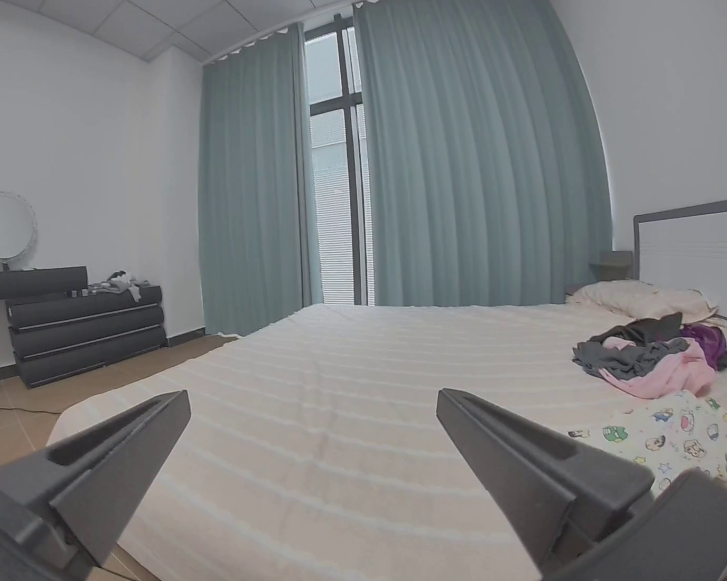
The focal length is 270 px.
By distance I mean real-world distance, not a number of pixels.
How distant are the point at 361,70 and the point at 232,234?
1.732 meters

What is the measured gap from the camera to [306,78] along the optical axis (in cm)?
187.4

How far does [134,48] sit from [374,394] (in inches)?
135.25

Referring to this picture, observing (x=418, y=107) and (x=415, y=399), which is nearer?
(x=415, y=399)

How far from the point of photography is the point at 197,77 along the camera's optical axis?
197.3 centimetres

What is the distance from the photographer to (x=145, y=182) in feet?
5.921

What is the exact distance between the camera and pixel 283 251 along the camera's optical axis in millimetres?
2065

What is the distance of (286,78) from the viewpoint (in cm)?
187.0

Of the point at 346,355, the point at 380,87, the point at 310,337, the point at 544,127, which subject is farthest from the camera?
the point at 380,87

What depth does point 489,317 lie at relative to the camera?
1.237 m

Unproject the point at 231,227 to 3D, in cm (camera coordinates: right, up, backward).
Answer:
(-114.7, 54.8, -216.0)

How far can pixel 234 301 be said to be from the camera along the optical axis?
7.372ft

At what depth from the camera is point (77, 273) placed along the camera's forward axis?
1.198m

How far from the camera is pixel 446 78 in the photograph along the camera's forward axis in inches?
63.09

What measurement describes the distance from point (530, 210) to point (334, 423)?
1.774 metres

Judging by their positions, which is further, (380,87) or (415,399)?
(380,87)

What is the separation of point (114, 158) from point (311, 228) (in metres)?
1.913

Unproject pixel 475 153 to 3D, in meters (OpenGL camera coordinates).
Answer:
(0.767, 0.879, -1.646)

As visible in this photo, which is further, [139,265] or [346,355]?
[139,265]

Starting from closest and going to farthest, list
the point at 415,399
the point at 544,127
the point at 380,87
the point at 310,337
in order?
the point at 415,399
the point at 310,337
the point at 544,127
the point at 380,87

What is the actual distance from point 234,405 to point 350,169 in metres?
1.846

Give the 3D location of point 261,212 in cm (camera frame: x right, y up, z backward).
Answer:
(-82.7, 63.9, -207.1)

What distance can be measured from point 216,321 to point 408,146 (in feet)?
7.232
